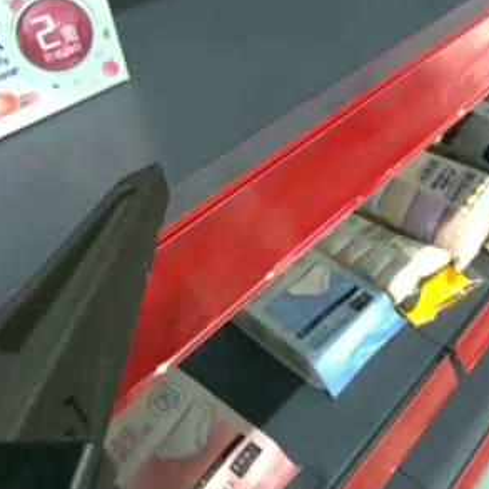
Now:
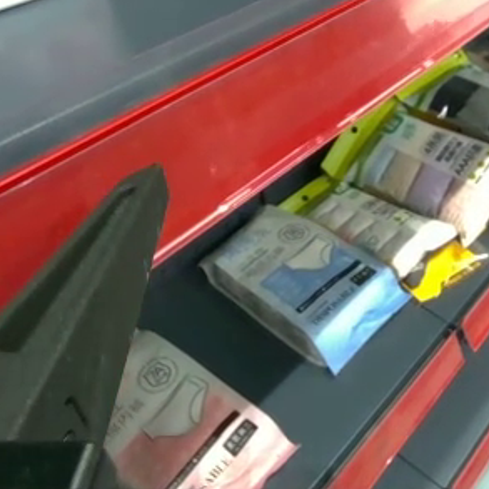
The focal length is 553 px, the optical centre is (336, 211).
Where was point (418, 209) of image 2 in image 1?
[413, 234]
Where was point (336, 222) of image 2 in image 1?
[335, 248]
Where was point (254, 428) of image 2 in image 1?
[258, 451]
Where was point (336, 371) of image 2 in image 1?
[335, 393]
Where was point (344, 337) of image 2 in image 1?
[343, 362]
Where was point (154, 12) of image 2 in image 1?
[179, 123]
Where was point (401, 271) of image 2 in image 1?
[397, 296]
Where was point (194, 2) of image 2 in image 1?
[214, 112]
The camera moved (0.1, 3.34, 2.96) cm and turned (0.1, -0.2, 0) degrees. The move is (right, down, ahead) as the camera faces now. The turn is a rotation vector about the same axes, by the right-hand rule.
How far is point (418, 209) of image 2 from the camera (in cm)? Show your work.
Match in image 1: (413, 234)
Lens distortion: small
Corrected for the turn = (413, 234) rotated by (-0.1, 0.2, 0) degrees = (415, 235)
Disparity in y = 235 - 209 = 26 px
Pixels from centre = 235 - 211 = 24 px
Depth = (focal length * move down - pixels from centre * move ahead) / disparity = (553 * 3.34 - 24 * 2.96) / 26 = (1847.02 - 71.04) / 26 = 1775.98 / 26 = 68.3 cm
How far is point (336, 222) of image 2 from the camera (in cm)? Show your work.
Match in image 1: (335, 248)
Lens distortion: small
Corrected for the turn = (335, 248) rotated by (-0.1, 0.2, 0) degrees = (337, 249)
Disparity in y = 249 - 222 = 27 px
Pixels from centre = 249 - 211 = 38 px
Depth = (focal length * move down - pixels from centre * move ahead) / disparity = (553 * 3.34 - 38 * 2.96) / 27 = (1847.02 - 112.48) / 27 = 1734.54 / 27 = 64.2 cm
